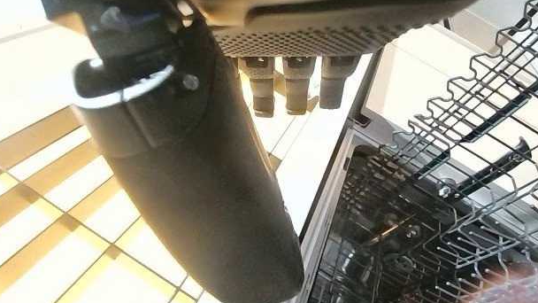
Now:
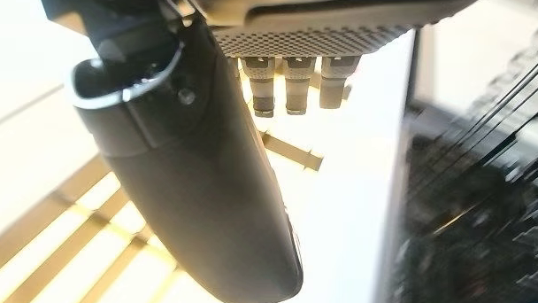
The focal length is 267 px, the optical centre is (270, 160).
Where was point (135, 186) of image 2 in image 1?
on the gripper
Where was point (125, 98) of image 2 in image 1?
on the gripper
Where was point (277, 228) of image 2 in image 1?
on the gripper
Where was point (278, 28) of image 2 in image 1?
on the gripper
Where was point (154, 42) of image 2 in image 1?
on the gripper
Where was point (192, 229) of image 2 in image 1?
on the gripper
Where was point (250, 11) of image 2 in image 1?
on the gripper
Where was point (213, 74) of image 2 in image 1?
on the gripper
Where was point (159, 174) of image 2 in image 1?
on the gripper
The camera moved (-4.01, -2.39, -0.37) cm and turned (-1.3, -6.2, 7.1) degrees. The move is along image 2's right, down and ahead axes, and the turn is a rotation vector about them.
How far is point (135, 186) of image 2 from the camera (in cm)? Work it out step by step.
Match in image 1: it moves with the camera, so can't triangulate
Estimated depth ≈ 6.2 cm
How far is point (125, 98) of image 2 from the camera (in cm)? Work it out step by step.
Match in image 1: it moves with the camera, so can't triangulate
Estimated depth ≈ 5.1 cm
